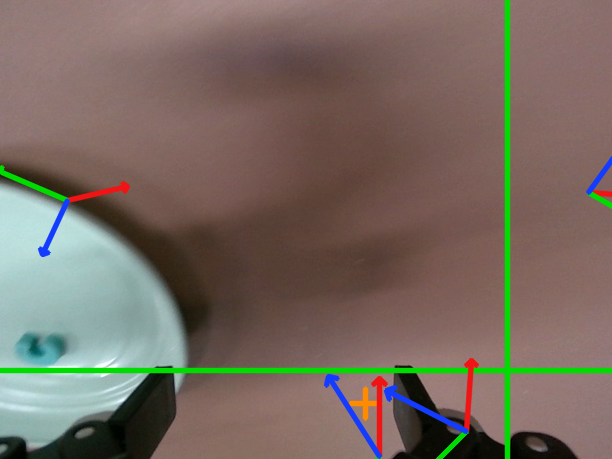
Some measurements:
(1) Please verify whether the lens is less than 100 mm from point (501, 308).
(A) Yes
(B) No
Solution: (B)
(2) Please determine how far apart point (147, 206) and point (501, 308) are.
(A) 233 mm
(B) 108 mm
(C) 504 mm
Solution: (A)
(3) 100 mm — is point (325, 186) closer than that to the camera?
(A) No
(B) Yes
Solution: (A)
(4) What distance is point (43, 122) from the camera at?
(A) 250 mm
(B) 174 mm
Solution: (B)
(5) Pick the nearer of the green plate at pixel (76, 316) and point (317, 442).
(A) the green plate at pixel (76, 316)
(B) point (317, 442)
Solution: (A)
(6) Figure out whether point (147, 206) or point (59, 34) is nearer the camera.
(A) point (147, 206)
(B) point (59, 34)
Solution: (B)
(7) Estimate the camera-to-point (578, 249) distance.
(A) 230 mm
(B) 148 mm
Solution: (A)
